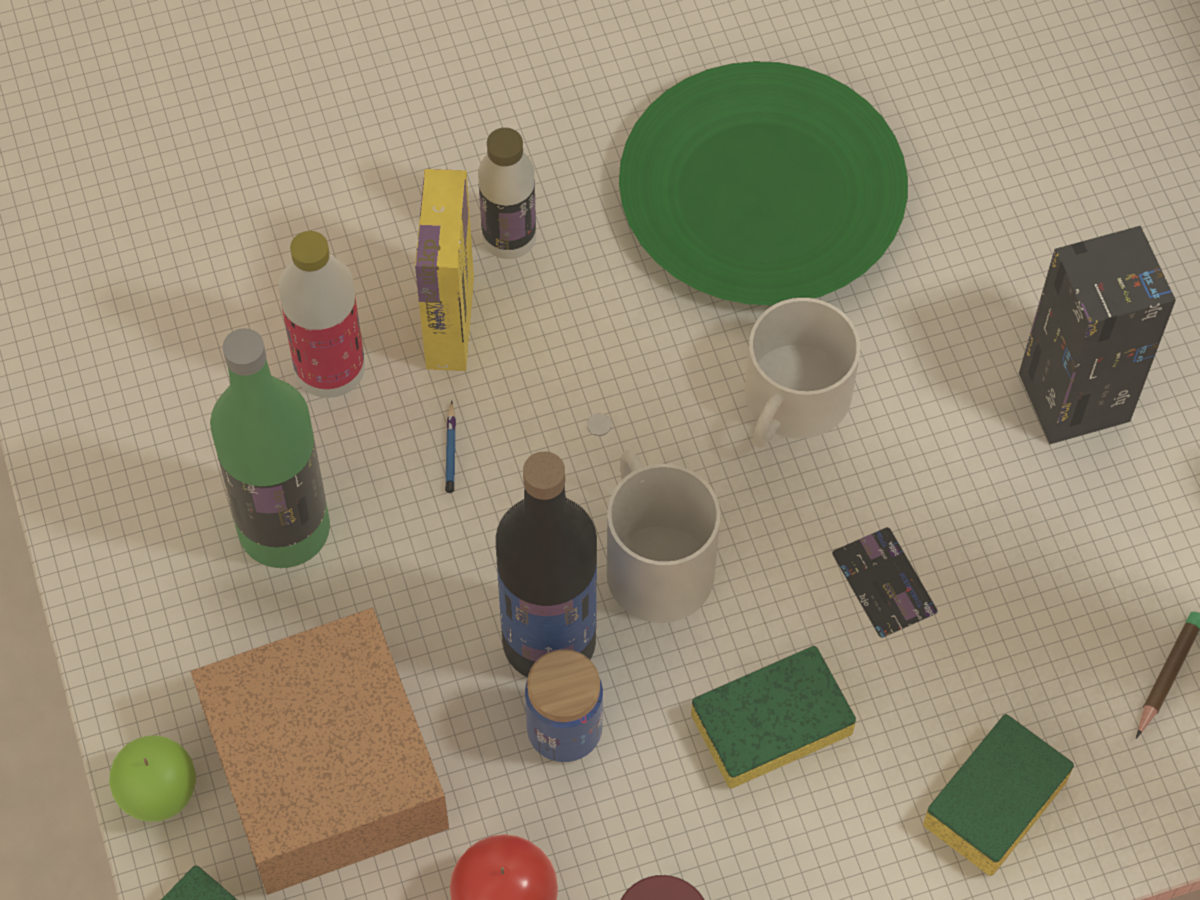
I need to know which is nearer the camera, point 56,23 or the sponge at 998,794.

the sponge at 998,794

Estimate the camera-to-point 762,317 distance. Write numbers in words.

two hundred twenty-seven centimetres

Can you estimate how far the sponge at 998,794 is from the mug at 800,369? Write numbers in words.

forty-two centimetres

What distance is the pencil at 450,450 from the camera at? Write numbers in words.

two hundred twenty-nine centimetres

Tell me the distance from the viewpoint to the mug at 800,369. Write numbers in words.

two hundred thirty-three centimetres

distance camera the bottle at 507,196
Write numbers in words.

two hundred twenty-nine centimetres

